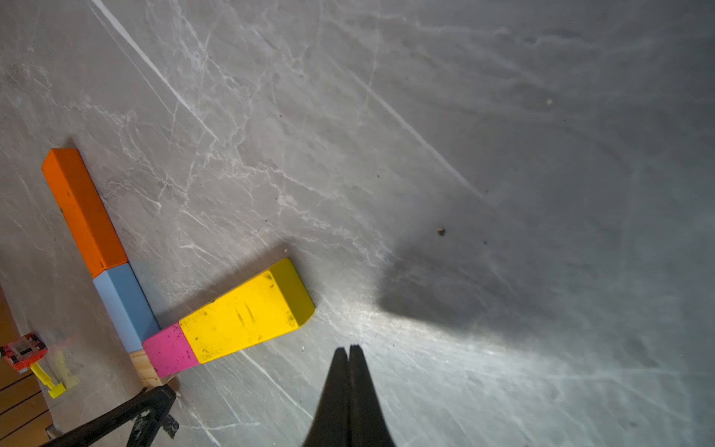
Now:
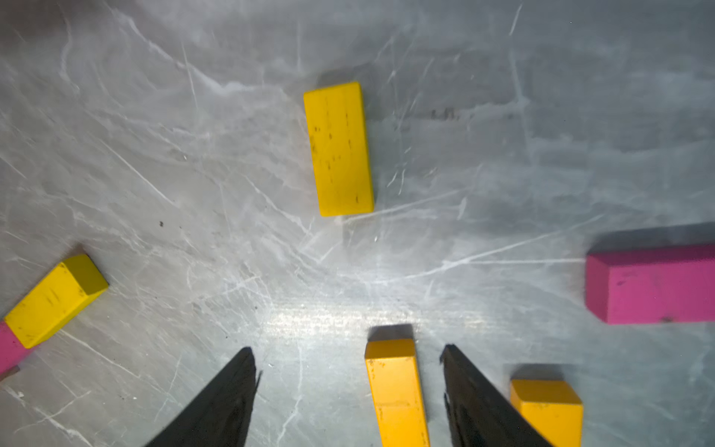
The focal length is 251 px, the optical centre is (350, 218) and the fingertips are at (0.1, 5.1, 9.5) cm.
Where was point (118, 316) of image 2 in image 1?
[318, 351]
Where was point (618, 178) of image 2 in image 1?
out of view
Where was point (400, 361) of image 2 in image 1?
out of view
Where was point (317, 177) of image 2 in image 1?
out of view
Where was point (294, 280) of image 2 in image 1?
out of view
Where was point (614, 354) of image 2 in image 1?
out of view
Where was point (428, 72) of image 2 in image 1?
out of view
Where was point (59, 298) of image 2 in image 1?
[254, 318]
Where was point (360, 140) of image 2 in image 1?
out of view
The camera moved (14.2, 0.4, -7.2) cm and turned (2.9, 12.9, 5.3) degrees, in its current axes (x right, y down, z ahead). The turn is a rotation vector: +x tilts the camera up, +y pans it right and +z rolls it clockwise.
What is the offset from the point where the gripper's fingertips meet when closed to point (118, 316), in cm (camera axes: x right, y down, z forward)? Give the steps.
In image 1: (318, 351)
Lens distortion: small
Without the rotation = (318, 351) rotated by (-2.9, -12.9, -5.3) degrees = (270, 381)
Parallax in x = 270 - 118 = 152 px
Pixels from centre = 270 - 350 = -80 px
Depth = (focal length · move right - pixels from centre · move ahead) / parallax = (251 · 14.2 - (-80) · (-7.2)) / 152 = (3564.2 - 576) / 152 = 2988.2 / 152 = 19.7 cm
Right of the camera ≈ -18.3 cm
Down from the camera ≈ 7.2 cm
Offset = (right, down, depth) - fingertips = (-18.3, 7.2, 19.7) - (0.1, 5.1, 9.5) = (-18.4, 2.1, 10.2) cm
Is that point where the fingertips would close? no
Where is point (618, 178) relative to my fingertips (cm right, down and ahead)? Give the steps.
In image 1: out of view, so can't triangulate
Depth by eye ≈ 11.9 cm
Right of the camera ≈ 12.8 cm
Down from the camera ≈ -1.7 cm
Offset = (right, down, depth) - fingertips = (12.8, -1.7, 11.9) - (0.1, 5.1, 9.5) = (12.7, -6.8, 2.4) cm
Is that point where the fingertips would close? no
